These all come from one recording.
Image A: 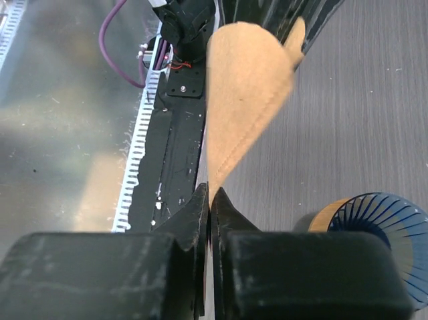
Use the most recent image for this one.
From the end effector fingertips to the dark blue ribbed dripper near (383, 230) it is 20.8cm.
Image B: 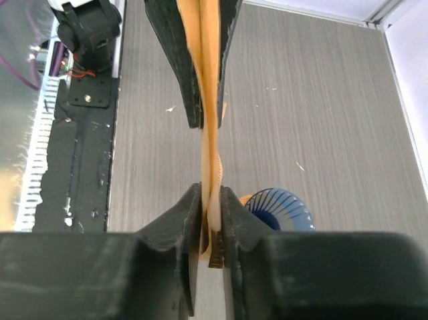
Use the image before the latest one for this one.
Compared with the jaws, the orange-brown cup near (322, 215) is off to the right.
